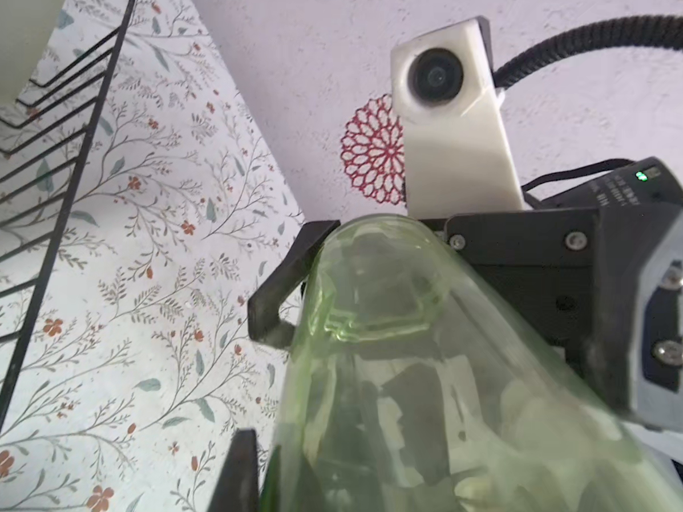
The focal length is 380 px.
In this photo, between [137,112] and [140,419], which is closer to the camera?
[140,419]

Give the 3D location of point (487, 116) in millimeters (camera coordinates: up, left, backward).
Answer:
(53, -57, -165)

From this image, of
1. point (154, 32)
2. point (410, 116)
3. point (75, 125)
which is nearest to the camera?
point (410, 116)

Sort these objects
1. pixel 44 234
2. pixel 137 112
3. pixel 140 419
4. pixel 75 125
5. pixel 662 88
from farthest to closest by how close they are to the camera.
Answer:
pixel 662 88 > pixel 137 112 > pixel 75 125 > pixel 140 419 > pixel 44 234

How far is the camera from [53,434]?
9.72 inches

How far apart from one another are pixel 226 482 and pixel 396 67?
0.15 meters

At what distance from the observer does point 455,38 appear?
15.6 centimetres

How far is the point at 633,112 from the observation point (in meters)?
0.55

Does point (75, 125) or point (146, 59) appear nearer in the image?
point (75, 125)

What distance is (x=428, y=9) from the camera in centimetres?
55.8

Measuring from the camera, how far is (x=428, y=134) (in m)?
0.17

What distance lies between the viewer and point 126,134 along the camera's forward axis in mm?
383

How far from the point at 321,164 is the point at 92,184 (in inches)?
16.67

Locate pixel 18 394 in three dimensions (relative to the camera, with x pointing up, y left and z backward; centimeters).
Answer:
(-9.0, 22.2, -23.4)

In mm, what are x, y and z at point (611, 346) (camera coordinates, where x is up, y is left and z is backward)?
(-18, -56, -95)

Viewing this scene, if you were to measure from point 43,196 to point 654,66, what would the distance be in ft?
2.25

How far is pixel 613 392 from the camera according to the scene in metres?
0.09

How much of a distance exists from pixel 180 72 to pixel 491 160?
0.48m

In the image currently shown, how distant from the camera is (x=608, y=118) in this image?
554 millimetres

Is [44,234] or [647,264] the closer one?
[647,264]

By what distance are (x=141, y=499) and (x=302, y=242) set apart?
0.26 meters

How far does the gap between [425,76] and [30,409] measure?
312mm

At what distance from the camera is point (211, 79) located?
0.55 m
